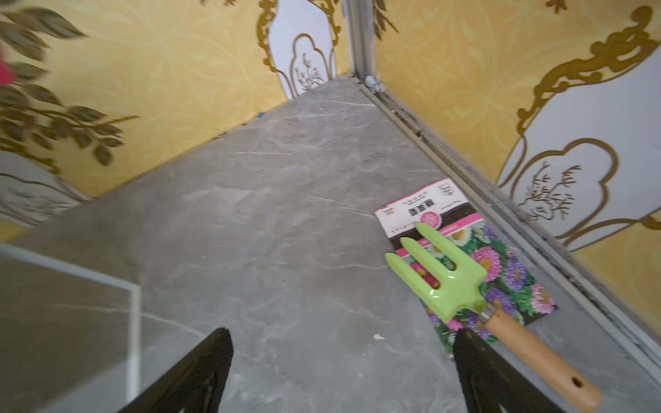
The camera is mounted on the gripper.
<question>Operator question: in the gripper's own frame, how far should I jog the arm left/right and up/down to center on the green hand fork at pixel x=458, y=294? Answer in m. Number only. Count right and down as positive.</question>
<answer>(0.13, 0.10)</answer>
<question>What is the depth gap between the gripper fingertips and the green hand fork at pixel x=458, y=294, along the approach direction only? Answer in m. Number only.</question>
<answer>0.12</answer>
